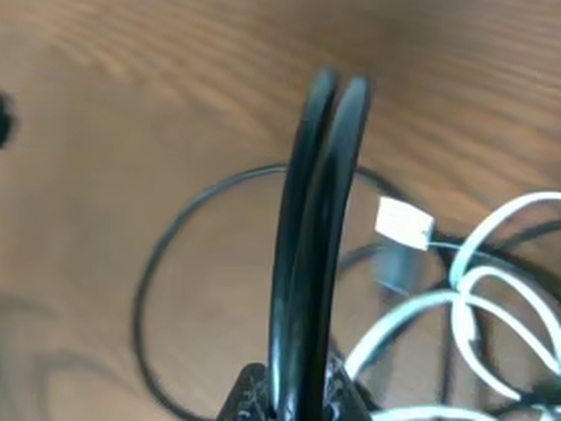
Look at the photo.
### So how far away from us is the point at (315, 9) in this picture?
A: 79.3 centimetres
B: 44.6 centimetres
B

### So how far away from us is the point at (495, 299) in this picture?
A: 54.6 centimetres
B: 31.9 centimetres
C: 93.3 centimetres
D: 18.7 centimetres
B

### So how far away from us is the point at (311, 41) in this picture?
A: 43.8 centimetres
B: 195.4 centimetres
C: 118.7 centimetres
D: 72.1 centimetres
A

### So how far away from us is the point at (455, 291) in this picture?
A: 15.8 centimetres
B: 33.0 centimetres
B

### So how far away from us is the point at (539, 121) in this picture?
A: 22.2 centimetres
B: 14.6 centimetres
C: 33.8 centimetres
C

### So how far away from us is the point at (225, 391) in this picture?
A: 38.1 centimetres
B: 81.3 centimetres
A

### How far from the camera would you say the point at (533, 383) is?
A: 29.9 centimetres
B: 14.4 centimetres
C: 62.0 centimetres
A

